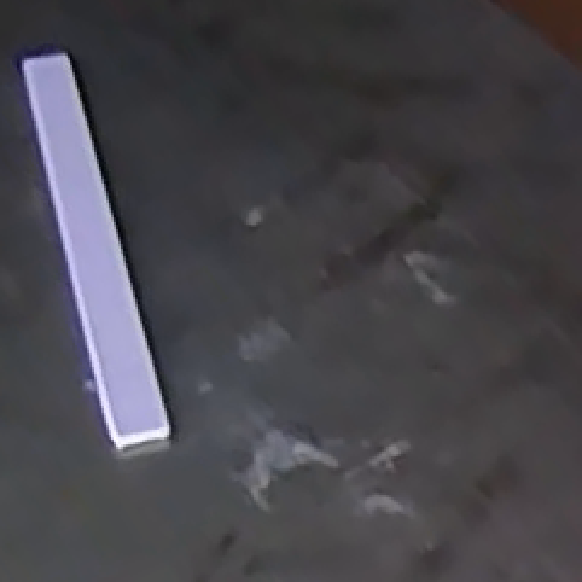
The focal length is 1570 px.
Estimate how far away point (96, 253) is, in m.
0.34
